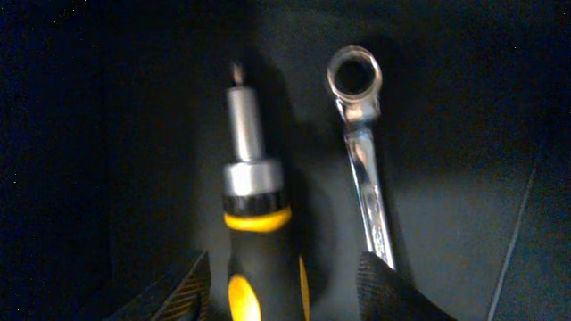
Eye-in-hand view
Would you need to slide right to line up with the wrench seen at 366,169?

Yep

I want to point straight at the wrench seen at 366,169. In my camera view, up or down?

Up

Is the closest approach of the TCP's axis to the screwdriver seen at 259,232 within 3 centimetres?

Yep

